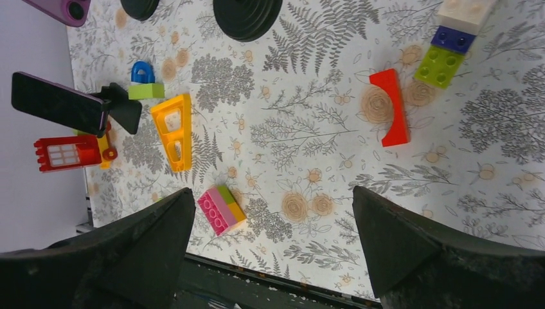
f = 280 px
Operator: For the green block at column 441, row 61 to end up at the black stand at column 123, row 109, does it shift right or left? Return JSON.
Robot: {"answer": "left"}
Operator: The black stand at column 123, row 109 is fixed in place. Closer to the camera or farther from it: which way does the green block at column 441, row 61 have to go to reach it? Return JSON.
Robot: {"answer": "farther"}
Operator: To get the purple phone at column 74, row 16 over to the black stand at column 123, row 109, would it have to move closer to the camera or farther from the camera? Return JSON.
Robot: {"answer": "farther"}
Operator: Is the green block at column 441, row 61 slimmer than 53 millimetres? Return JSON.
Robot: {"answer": true}
